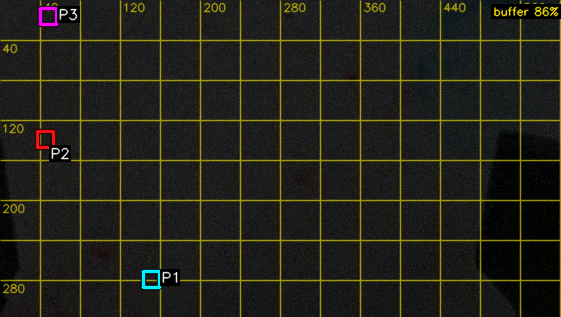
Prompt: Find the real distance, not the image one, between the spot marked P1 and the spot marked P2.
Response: 2 inches

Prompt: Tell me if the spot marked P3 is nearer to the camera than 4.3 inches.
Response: No

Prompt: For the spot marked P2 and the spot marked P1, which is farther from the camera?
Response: The spot marked P2

